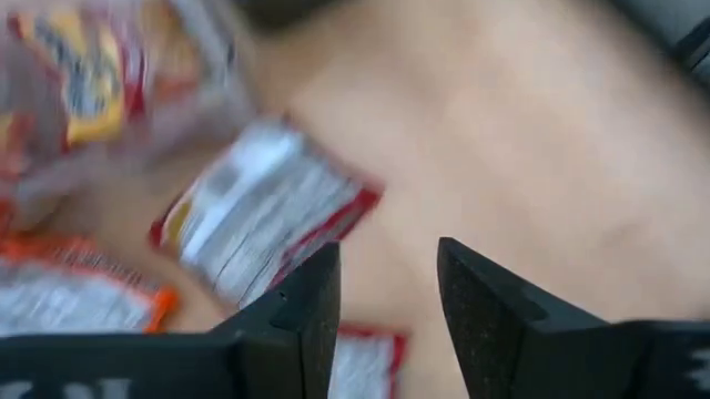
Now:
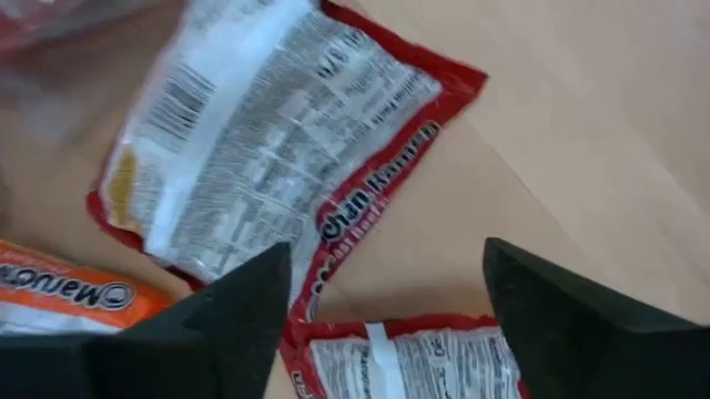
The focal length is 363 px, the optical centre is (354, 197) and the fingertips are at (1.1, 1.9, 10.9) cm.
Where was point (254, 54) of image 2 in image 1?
[267, 161]
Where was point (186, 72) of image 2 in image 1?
[232, 165]
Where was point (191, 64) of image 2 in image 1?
[235, 161]
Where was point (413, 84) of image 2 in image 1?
[345, 186]
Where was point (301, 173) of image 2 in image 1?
[276, 228]
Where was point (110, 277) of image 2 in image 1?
[147, 274]
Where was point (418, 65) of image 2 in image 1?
[349, 177]
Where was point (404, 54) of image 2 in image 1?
[342, 171]
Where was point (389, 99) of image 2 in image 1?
[331, 192]
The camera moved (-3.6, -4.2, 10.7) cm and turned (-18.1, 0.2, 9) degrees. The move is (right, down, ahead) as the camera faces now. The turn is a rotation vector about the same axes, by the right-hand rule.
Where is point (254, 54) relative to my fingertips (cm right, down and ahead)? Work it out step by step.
Same point in image 1: (267, 161)
Lens distortion: small
Corrected for the turn = (267, 161) rotated by (18.1, -0.2, -9) degrees = (244, 54)
Disparity in x = 244 - 254 = -10 px
Pixels from centre = 244 - 354 = -110 px
Depth = (focal length · move right - pixels from centre · move ahead) / disparity = (363 · (-3.6) - (-110) · 10.7) / (-10) = (-1306.8 - (-1177)) / (-10) = -129.8 / (-10) = 13.0 cm
Right of the camera = (x - centre x) · depth / focal length = (254 - 354) · 13.0 / 363 = -3.6 cm
Down from the camera = (y - centre y) · depth / focal length = (54 - 197) · 13.0 / 363 = -5.1 cm
From the fingertips = (right, down, depth) - fingertips = (-3.6, -5.1, 13.0) - (1.1, 1.9, 10.9) = (-4.7, -7.0, 2.1) cm
Between the fingers? no
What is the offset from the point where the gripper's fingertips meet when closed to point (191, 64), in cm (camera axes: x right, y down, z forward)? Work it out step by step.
Same point in image 1: (235, 161)
Lens distortion: small
Corrected for the turn = (235, 161) rotated by (18.1, -0.2, -9) degrees = (210, 59)
Disparity in x = 210 - 191 = 19 px
Pixels from centre = 210 - 354 = -144 px
Depth = (focal length · move right - pixels from centre · move ahead) / disparity = (363 · (-3.6) - (-144) · 10.7) / 19 = (-1306.8 - (-1540.8)) / 19 = 234 / 19 = 12.3 cm
Right of the camera = (x - centre x) · depth / focal length = (191 - 354) · 12.3 / 363 = -5.5 cm
Down from the camera = (y - centre y) · depth / focal length = (64 - 197) · 12.3 / 363 = -4.5 cm
From the fingertips = (right, down, depth) - fingertips = (-5.5, -4.5, 12.3) - (1.1, 1.9, 10.9) = (-6.6, -6.4, 1.4) cm
Between the fingers? no
